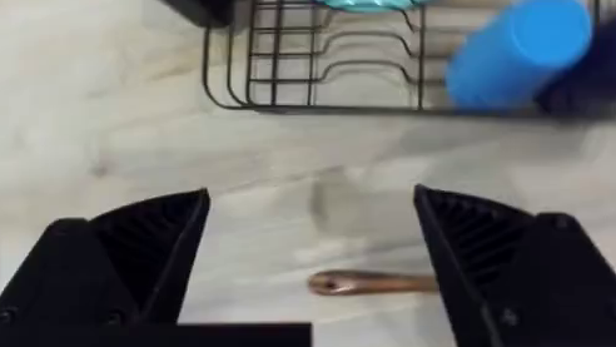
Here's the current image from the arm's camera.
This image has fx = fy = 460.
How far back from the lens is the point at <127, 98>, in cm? 50.1
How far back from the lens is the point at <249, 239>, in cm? 47.9
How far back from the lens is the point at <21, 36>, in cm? 51.8
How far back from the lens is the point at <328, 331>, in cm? 46.7
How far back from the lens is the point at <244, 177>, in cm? 48.2
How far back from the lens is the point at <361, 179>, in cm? 46.8
